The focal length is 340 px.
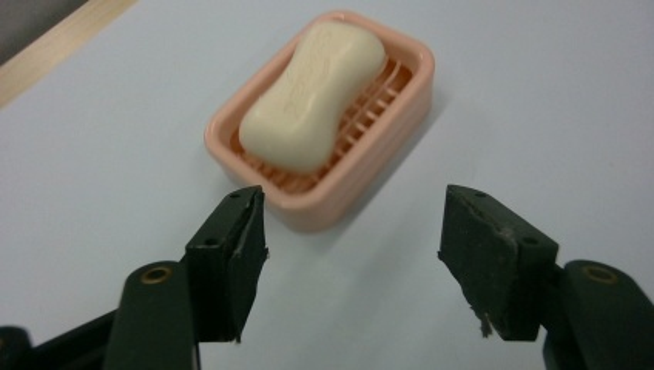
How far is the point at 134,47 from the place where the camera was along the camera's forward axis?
10.88 inches

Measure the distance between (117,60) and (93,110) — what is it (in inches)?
1.94

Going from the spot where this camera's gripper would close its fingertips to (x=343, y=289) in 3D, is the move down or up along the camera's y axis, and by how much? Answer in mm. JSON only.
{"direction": "down", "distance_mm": 46}

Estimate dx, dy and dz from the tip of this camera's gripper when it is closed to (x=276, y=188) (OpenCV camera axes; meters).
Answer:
(-0.034, -0.006, 0.050)

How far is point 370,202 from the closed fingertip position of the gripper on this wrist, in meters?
0.08

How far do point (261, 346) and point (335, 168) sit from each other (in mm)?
96

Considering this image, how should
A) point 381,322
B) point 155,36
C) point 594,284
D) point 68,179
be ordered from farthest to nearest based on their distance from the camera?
point 155,36, point 68,179, point 381,322, point 594,284

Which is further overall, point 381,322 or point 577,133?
point 577,133

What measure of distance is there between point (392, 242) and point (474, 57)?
13.5cm

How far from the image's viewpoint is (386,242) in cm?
17.8

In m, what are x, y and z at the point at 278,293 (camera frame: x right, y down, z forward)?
(-0.026, 0.057, 0.176)

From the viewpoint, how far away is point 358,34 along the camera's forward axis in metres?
0.17

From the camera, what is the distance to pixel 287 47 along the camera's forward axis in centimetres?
19.8

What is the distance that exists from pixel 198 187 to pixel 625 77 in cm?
26.4

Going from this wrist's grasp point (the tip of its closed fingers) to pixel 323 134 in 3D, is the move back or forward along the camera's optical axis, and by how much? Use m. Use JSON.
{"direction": "forward", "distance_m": 0.045}

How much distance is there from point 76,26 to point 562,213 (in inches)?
15.93

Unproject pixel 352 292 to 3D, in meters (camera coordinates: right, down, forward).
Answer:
(0.013, 0.054, 0.171)

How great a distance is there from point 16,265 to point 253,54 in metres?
0.21

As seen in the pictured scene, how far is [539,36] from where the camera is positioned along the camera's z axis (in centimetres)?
21.6

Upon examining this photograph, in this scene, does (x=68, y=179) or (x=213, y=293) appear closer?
(x=213, y=293)

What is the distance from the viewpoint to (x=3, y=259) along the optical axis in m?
0.21

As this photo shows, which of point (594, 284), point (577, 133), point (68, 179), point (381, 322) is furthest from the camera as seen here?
point (68, 179)

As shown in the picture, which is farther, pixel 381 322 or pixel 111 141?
pixel 111 141

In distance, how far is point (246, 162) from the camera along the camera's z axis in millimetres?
177

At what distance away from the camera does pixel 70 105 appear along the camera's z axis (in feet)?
0.85

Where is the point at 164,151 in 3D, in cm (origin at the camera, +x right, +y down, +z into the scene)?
(-11.1, -2.3, 22.6)

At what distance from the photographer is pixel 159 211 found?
0.683 ft
